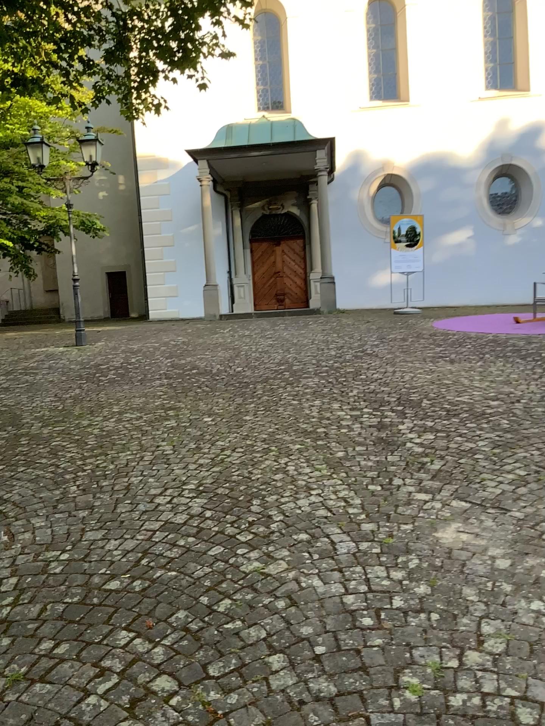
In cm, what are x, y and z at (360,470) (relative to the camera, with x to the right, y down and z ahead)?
(53, 68, 359)

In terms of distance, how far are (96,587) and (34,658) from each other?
0.42 m

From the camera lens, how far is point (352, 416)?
473 centimetres

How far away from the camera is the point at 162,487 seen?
3.47 meters

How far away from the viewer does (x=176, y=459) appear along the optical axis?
3979mm

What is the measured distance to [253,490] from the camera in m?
3.36

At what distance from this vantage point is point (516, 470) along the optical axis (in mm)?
3418

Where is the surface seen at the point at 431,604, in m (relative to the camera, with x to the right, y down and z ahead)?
(0.57, 0.89, 2.17)

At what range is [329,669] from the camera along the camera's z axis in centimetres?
186

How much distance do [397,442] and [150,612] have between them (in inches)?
89.3

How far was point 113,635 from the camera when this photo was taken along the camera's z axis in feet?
6.93

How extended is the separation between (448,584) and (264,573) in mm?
714

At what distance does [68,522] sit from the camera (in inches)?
120

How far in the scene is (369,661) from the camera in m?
1.88

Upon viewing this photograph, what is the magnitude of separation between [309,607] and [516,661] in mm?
699

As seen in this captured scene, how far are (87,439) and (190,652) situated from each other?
283 centimetres

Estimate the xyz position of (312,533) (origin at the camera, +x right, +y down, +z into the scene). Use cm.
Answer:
(19, 82, 279)
